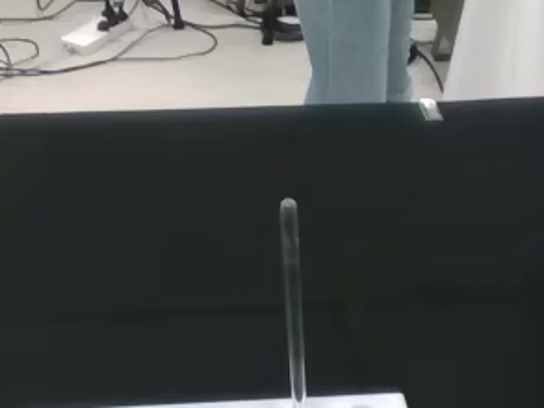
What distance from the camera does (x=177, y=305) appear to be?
2.926 feet

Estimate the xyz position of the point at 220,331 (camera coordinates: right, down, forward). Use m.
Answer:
(-0.040, 0.098, 0.867)

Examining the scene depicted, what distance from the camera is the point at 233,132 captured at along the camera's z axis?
1131 millimetres

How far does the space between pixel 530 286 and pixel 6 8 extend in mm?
2568

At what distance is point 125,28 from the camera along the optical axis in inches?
123.35

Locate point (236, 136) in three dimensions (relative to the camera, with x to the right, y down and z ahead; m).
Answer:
(-0.035, -0.067, 1.128)

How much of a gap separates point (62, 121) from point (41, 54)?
1.918m

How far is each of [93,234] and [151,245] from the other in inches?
2.05

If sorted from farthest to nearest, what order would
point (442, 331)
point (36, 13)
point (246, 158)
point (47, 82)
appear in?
point (36, 13) > point (47, 82) > point (246, 158) > point (442, 331)

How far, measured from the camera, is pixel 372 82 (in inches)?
92.90

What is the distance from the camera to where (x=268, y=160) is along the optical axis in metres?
1.088

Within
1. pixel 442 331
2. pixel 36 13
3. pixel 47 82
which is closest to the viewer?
pixel 442 331

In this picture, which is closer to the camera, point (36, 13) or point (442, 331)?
point (442, 331)

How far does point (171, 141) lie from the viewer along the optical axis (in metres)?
1.112

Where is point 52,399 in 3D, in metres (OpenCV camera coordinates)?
(-0.155, 0.139, 0.797)

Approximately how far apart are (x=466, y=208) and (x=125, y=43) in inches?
84.66

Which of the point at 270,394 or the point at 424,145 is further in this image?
the point at 424,145

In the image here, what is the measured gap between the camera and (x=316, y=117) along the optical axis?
1.164 meters

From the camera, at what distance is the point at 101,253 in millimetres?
949

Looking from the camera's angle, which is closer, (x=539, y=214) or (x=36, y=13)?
(x=539, y=214)

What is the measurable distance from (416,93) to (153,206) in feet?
6.283

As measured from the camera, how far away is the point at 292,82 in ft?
9.523

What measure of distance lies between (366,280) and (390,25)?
153.2cm
